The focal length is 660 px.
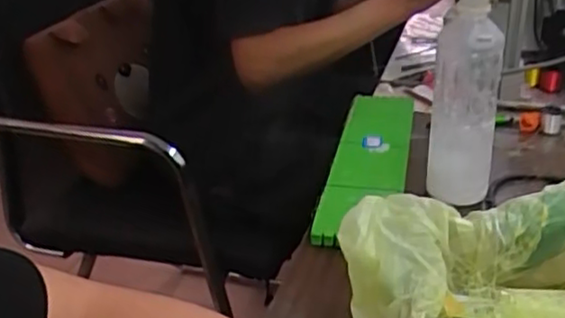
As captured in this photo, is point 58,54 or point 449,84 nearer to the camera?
point 449,84

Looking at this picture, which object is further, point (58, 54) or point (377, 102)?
point (58, 54)

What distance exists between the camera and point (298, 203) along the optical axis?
1037 mm

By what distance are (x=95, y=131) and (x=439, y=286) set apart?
74.2 cm

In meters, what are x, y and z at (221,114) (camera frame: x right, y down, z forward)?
(-0.117, -0.084, 1.250)

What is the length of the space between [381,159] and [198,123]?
2.058 ft

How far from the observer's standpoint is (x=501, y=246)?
45.2 cm

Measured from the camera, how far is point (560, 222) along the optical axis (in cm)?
45.7

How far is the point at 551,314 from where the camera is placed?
42.1 centimetres

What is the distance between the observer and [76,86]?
1232 mm

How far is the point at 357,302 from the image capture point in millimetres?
451

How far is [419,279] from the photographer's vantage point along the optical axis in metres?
0.417

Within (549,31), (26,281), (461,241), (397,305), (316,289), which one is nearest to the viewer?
(26,281)

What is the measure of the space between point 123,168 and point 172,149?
0.289 metres

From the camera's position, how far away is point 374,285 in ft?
1.403

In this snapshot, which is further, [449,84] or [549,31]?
[549,31]

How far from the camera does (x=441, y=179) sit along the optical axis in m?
0.743

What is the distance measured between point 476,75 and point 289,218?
47.5cm

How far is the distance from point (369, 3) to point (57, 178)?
69.6 cm

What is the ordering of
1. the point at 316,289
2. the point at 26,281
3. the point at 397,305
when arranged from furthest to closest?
the point at 316,289 → the point at 397,305 → the point at 26,281

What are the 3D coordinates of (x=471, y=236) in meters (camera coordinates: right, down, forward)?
(0.137, 0.056, 0.472)

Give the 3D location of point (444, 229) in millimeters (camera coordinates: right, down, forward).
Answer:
(117, 50, 469)
